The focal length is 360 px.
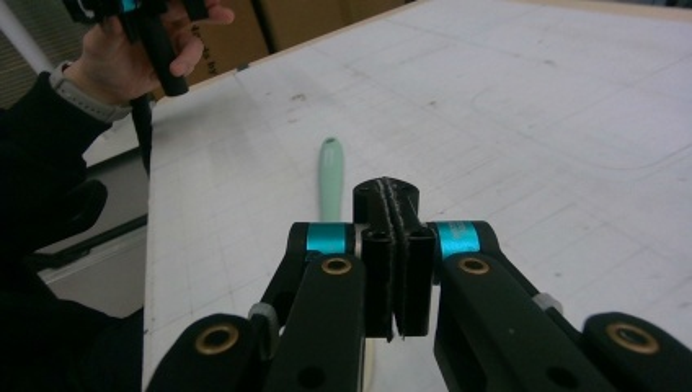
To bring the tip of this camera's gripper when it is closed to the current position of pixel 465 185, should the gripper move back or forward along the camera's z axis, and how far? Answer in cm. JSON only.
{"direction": "forward", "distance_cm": 11.1}

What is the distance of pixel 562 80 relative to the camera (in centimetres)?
29.5

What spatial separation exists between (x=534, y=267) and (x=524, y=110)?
0.501 ft

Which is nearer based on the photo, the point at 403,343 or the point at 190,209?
the point at 403,343

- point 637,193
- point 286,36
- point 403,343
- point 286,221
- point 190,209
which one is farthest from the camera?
point 286,36

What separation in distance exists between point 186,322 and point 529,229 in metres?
0.191

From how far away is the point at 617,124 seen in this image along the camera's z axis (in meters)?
0.233

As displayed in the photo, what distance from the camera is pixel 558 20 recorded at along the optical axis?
0.400 meters

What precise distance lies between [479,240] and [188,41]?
1.126 ft

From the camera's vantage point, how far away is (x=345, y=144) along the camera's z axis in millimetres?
297

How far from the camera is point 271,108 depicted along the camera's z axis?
393 mm

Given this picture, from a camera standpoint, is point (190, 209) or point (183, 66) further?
point (183, 66)

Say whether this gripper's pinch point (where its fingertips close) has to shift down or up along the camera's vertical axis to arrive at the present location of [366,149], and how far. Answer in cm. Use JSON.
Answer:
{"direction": "up", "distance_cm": 4.3}

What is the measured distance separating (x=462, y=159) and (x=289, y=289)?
0.200 metres

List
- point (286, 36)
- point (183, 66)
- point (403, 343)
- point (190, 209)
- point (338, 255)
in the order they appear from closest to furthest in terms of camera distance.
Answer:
1. point (338, 255)
2. point (403, 343)
3. point (190, 209)
4. point (183, 66)
5. point (286, 36)

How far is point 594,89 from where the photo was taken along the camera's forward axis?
273mm

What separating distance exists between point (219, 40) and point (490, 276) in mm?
1905

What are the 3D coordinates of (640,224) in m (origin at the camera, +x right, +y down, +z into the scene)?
(0.143, 0.014, 0.171)

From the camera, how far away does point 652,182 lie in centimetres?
18.9

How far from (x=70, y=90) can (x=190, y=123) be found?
0.118 metres

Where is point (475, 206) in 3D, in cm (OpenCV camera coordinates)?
(7.6, 0.6, 20.7)

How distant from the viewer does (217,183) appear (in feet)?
0.975

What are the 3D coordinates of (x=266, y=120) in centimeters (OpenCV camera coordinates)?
(-8.3, -7.9, 37.3)

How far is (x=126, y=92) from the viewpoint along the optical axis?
1.107 feet

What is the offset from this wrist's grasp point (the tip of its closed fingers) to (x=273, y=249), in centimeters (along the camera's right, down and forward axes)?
(-5.3, 2.7, 10.7)

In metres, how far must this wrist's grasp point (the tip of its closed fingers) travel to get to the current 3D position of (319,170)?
0.167

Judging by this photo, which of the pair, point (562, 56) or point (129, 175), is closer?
point (562, 56)
